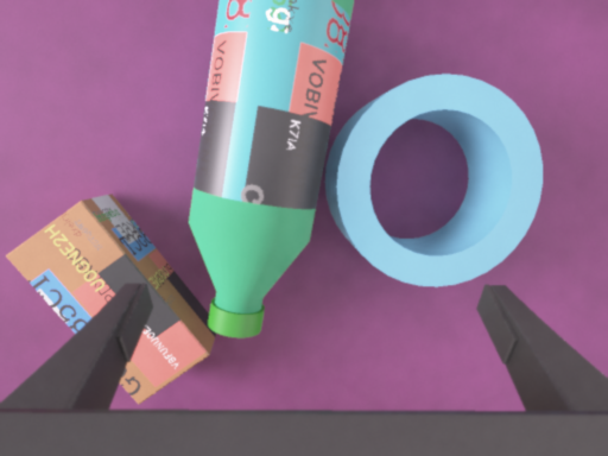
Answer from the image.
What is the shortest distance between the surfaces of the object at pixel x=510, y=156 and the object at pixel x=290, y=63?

6 mm

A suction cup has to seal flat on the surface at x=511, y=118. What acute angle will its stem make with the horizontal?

90 deg

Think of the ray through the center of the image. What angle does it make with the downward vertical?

10 deg

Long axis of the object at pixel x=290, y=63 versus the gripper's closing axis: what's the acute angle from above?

80 deg

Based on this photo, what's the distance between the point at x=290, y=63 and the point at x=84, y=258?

142 mm

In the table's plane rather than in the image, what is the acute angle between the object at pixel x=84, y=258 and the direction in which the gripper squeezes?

54 deg

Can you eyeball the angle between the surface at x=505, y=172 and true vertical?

1 deg

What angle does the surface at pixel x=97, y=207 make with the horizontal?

90 deg

